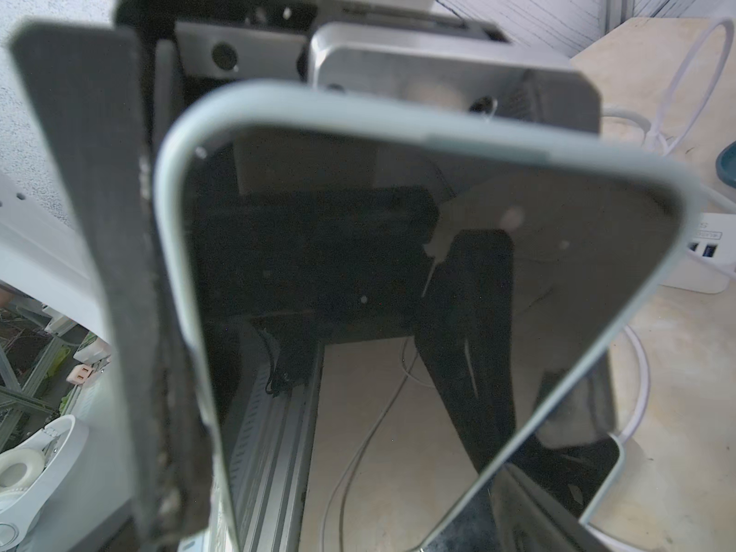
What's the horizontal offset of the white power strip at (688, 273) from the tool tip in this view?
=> right 26.2 cm
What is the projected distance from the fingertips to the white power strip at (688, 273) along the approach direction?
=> 16.1 cm
